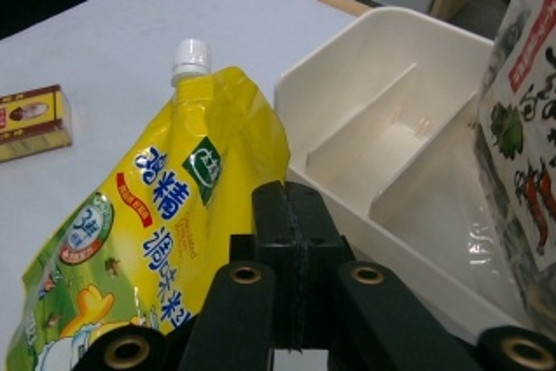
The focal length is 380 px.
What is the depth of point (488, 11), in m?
1.484
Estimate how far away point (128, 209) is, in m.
0.190
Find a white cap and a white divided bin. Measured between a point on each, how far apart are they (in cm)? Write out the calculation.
White cap: at (191, 62), depth ≈ 19.0 cm
White divided bin: at (376, 98), depth ≈ 25.8 cm
Offset across the image ≈ 11.6 cm
Depth offset = 25.8 - 19.0 = 6.8 cm
Distance = √(offset across the image² + depth offset²) = √(11.6² + 6.8²) = 13.4 cm
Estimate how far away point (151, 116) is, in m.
0.350
